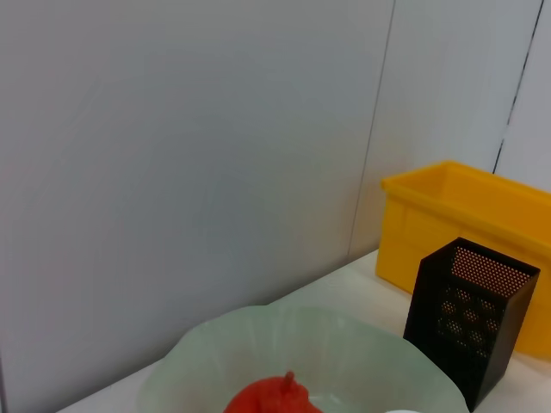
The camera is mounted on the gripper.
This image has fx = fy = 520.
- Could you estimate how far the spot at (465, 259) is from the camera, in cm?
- Estimated at 47.6 centimeters.
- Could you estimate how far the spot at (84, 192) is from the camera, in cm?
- Estimated at 35.8 centimeters.
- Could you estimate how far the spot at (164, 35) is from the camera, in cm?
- Estimated at 35.9 centimeters.
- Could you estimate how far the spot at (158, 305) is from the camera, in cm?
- Estimated at 44.6 centimeters.
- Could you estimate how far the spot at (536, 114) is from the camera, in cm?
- Estimated at 84.9 centimeters.
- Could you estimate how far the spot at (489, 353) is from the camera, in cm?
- Estimated at 40.4 centimeters.
